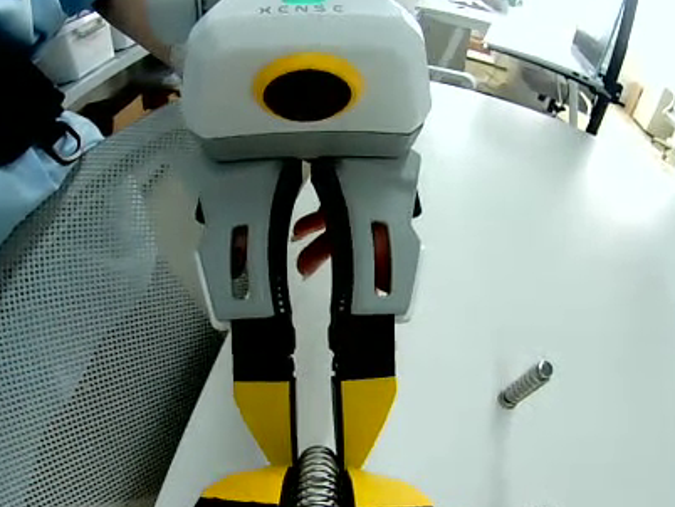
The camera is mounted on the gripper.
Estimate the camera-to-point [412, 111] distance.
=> The camera is 94 millimeters from point [412, 111].
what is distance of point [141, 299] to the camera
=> About 246 millimeters from the camera.
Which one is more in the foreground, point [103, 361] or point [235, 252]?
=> That would be point [235, 252].
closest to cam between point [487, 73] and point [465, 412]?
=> Pretty sure it's point [465, 412].
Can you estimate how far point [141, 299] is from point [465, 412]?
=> About 260 millimeters apart.
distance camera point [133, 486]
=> Around 195 millimeters.
